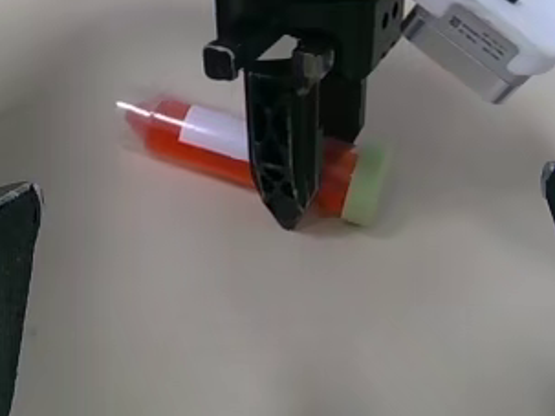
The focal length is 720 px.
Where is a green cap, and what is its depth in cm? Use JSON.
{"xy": [363, 200], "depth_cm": 27.9}
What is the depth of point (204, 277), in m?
0.261
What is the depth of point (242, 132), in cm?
29.1
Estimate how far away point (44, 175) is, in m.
0.289
